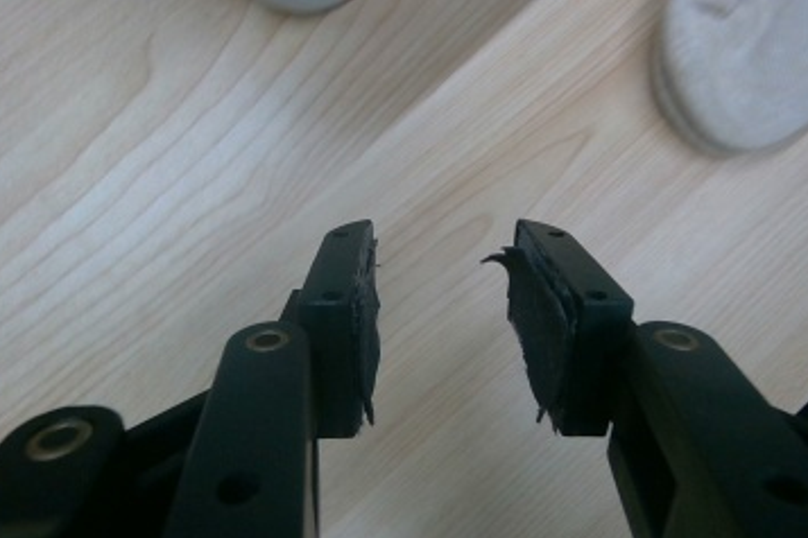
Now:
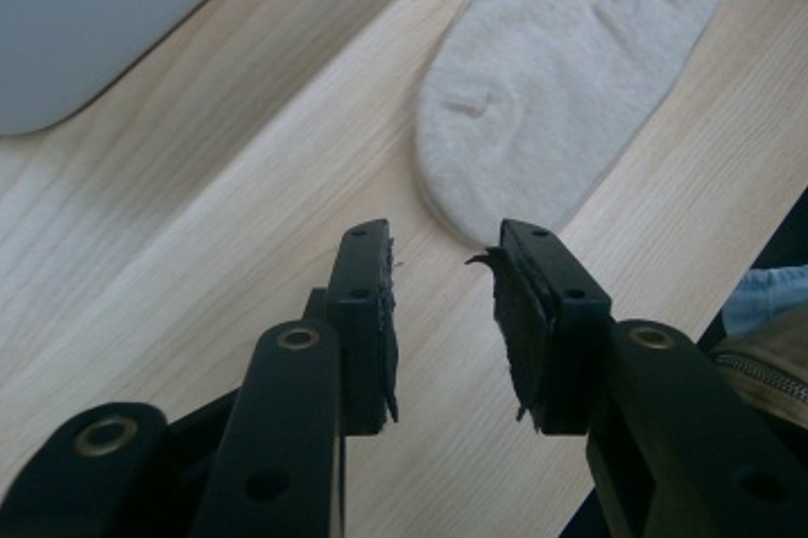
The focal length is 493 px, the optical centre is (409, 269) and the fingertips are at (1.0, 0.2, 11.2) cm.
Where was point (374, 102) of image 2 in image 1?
[618, 0]
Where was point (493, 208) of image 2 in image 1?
[732, 111]
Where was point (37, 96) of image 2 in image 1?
out of view
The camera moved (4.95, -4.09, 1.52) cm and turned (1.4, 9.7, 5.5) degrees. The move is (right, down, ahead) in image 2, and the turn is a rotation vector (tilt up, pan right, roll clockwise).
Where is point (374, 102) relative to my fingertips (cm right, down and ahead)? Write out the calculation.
Match in image 1: (618, 0)
Lens distortion: small
Corrected for the turn = (618, 0) rotated by (-1.4, -9.7, -5.5) degrees = (500, 15)
Disparity in x = 500 - 374 = 126 px
Pixels from centre = 500 - 409 = 91 px
Depth = (focal length * move right - pixels from centre * move ahead) / disparity = (493 * 4.95 - 91 * 1.52) / 126 = (2440.35 - 138.32) / 126 = 2302.03 / 126 = 18.3 cm
Right of the camera = (x - centre x) * depth / focal length = (374 - 409) * 18.3 / 493 = -1.3 cm
Down from the camera = (y - centre y) * depth / focal length = (102 - 269) * 18.3 / 493 = -6.2 cm
From the fingertips = (right, down, depth) - fingertips = (-1.3, -6.2, 18.3) - (1.0, 0.2, 11.2) = (-2.3, -6.4, 7.1) cm
Between the fingers? no
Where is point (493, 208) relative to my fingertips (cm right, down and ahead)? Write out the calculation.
Match in image 1: (732, 111)
Lens distortion: small
Corrected for the turn = (732, 111) rotated by (-1.4, -9.7, -5.5) degrees = (608, 113)
Disparity in x = 608 - 493 = 115 px
Pixels from centre = 608 - 409 = 199 px
Depth = (focal length * move right - pixels from centre * move ahead) / disparity = (493 * 4.95 - 199 * 1.52) / 115 = (2440.35 - 302.48) / 115 = 2137.87 / 115 = 18.6 cm
Right of the camera = (x - centre x) * depth / focal length = (493 - 409) * 18.6 / 493 = 3.2 cm
Down from the camera = (y - centre y) * depth / focal length = (208 - 269) * 18.6 / 493 = -2.3 cm
From the fingertips = (right, down, depth) - fingertips = (3.2, -2.3, 18.6) - (1.0, 0.2, 11.2) = (2.2, -2.5, 7.4) cm
Between the fingers? no
